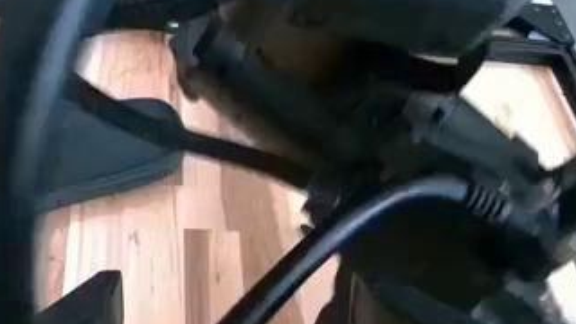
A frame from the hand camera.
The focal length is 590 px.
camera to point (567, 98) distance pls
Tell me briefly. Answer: Looking through the camera, point (567, 98) is about 0.666 m away.
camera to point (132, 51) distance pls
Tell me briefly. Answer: Looking through the camera, point (132, 51) is about 0.541 m away.
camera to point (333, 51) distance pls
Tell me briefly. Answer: Looking through the camera, point (333, 51) is about 0.179 m away.
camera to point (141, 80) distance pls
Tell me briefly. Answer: Looking through the camera, point (141, 80) is about 0.524 m away.
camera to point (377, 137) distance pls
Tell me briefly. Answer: Looking through the camera, point (377, 137) is about 0.196 m away.
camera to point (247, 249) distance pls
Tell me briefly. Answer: Looking through the camera, point (247, 249) is about 0.453 m away.
